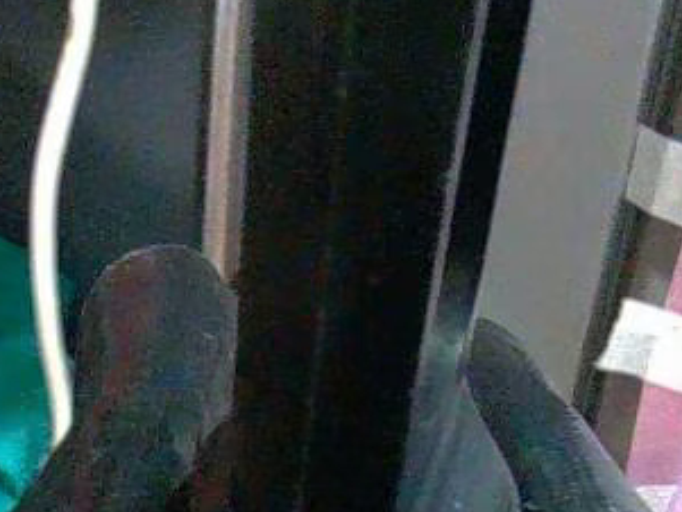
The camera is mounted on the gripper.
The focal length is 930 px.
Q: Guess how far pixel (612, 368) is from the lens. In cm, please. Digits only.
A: 46.7
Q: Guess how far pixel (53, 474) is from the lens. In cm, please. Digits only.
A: 6.3
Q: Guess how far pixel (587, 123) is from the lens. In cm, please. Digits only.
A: 42.9
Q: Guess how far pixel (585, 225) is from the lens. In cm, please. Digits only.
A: 45.0
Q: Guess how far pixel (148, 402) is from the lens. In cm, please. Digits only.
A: 6.8
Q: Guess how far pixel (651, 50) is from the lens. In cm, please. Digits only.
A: 40.0
